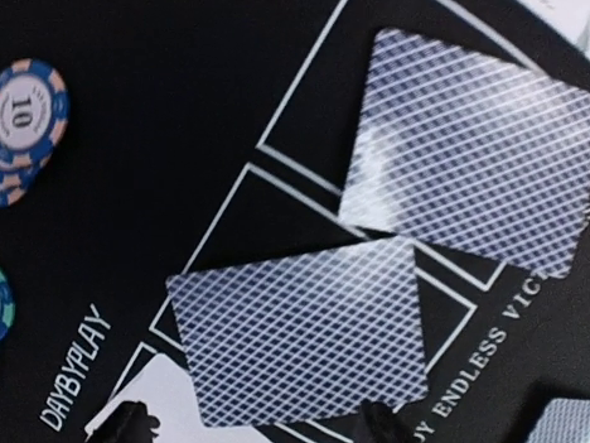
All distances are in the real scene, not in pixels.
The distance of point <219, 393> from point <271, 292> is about 1.8 inches.
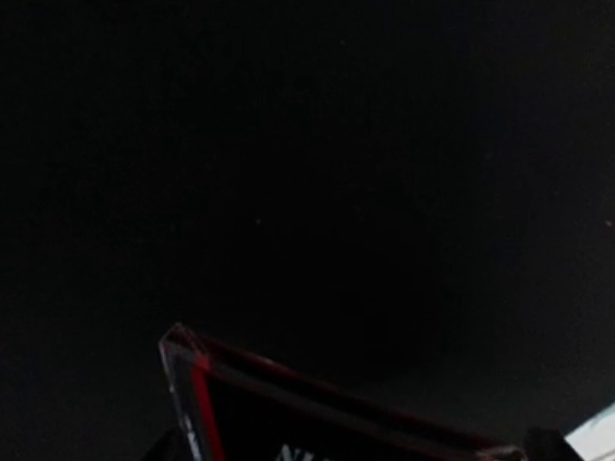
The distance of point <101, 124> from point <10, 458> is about 4.8 inches.
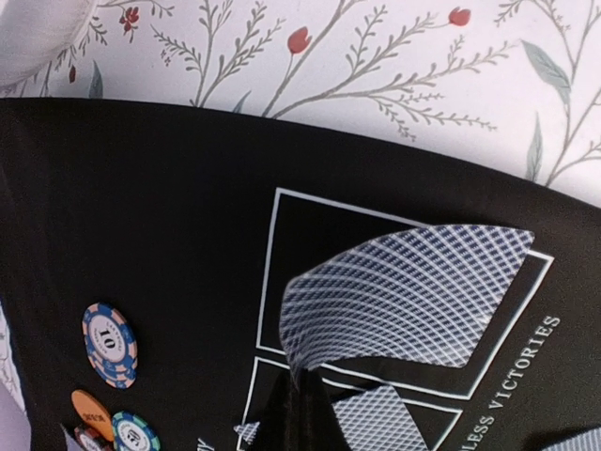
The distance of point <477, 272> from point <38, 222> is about 8.4 inches.
